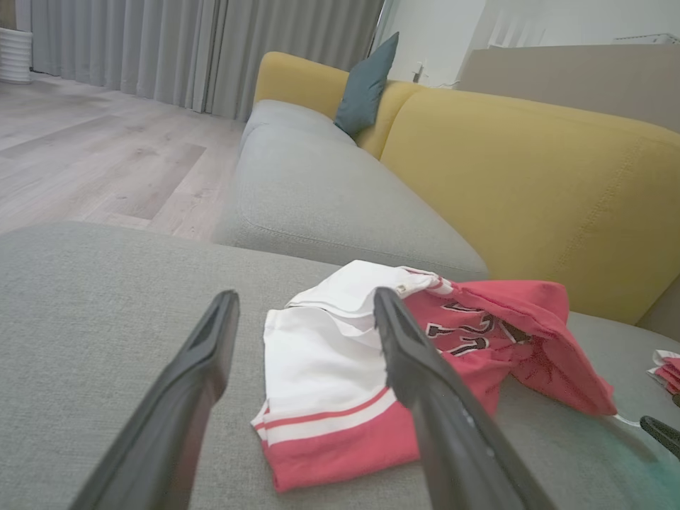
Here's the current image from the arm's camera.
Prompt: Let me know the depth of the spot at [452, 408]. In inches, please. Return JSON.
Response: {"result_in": 2.6}

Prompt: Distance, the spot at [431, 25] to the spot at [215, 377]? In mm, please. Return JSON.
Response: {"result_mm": 2608}

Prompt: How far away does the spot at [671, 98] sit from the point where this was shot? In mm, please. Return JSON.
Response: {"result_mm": 857}

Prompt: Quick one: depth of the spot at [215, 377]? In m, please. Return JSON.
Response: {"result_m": 0.073}

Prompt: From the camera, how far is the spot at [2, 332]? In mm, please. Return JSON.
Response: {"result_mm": 213}

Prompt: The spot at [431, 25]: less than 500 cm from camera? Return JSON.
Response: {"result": true}

